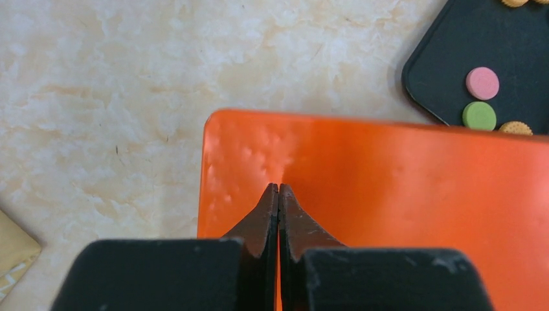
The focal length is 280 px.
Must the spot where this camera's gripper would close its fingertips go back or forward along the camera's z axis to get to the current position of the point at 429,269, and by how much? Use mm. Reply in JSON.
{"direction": "back", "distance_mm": 118}

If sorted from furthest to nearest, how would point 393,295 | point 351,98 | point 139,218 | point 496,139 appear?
point 351,98 → point 139,218 → point 496,139 → point 393,295

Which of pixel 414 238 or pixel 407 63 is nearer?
pixel 414 238

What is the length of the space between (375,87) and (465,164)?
221 millimetres

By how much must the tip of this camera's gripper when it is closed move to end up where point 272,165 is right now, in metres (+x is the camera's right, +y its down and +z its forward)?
(-0.004, -0.013, 0.018)

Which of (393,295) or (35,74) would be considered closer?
(393,295)

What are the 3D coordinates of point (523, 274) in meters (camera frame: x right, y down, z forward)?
(0.142, 0.069, 0.161)

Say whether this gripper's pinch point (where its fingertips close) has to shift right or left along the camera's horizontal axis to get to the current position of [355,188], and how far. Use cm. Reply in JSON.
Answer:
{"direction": "right", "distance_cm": 4.5}

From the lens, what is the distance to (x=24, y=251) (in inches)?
10.91

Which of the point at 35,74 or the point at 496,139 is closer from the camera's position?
the point at 496,139

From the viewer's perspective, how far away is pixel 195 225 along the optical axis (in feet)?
1.029

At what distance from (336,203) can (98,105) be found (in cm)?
29.3

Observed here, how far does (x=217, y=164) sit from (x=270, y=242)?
0.313ft

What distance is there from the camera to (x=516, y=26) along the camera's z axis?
0.395 metres

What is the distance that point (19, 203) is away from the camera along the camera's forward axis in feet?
0.962

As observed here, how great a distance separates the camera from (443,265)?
32mm

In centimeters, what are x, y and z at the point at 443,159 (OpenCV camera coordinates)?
(9.4, 0.2, 15.9)

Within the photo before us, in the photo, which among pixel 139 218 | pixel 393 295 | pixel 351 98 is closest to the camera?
pixel 393 295

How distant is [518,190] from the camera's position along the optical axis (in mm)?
158

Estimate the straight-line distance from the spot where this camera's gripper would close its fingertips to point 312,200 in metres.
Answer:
0.028

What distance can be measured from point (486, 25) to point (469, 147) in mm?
345

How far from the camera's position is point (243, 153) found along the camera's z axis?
168 mm

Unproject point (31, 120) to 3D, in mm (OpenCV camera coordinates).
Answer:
(-272, -39, 303)

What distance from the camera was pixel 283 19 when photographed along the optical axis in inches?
13.89

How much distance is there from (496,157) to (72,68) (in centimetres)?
40.5

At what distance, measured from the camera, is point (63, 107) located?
12.17 inches

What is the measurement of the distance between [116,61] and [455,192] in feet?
1.172
